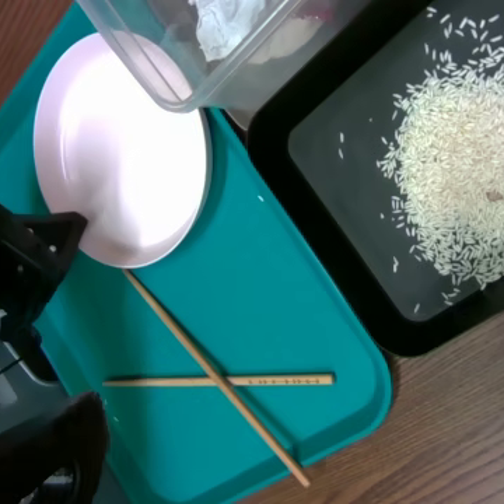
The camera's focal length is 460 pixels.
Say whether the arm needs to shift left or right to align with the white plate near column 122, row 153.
Left

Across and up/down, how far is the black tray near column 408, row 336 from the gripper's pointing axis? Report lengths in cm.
Right 5.7 centimeters, down 11.1 centimeters

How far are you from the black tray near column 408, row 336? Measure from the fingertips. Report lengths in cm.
Approximately 22.4 centimeters

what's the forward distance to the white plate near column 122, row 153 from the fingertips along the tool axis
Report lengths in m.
Approximately 0.311 meters

